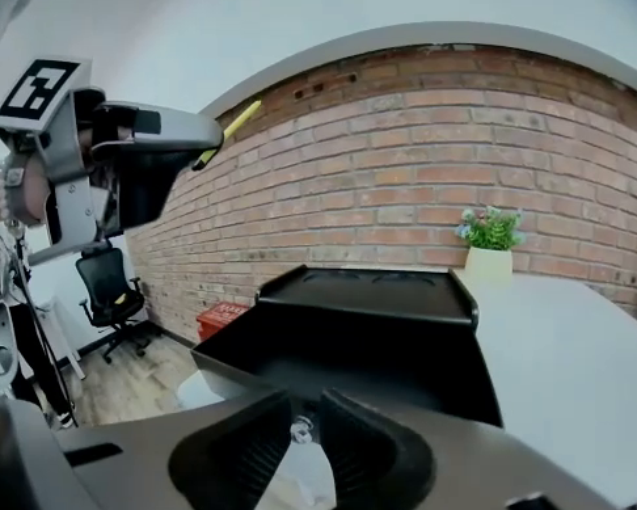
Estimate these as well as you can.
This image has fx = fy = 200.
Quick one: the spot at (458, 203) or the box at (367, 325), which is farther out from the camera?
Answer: My answer is the spot at (458, 203).
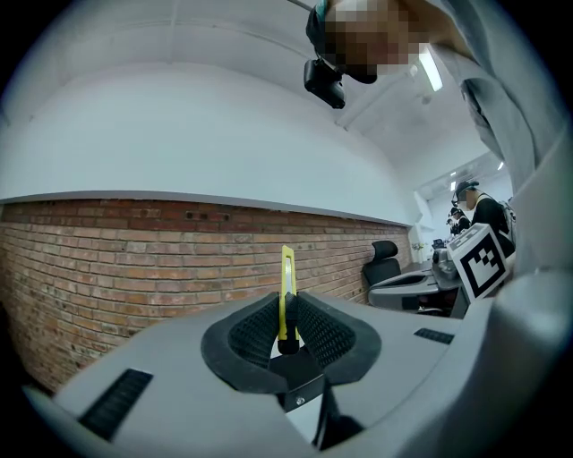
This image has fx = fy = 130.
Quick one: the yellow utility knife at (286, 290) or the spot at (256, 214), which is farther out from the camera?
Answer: My answer is the spot at (256, 214).
